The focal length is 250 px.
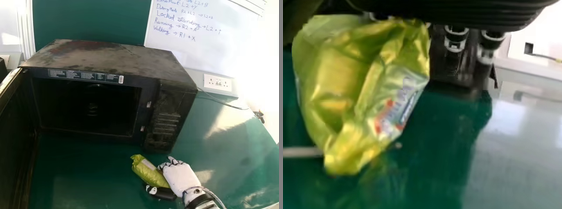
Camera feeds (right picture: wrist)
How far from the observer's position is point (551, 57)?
0.64m

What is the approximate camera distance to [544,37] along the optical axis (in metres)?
0.65

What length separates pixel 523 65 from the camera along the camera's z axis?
0.66m

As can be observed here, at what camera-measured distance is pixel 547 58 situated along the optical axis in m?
0.64

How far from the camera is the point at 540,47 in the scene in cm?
65.0

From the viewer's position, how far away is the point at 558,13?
0.62m

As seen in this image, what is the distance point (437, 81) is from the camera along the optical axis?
0.22m
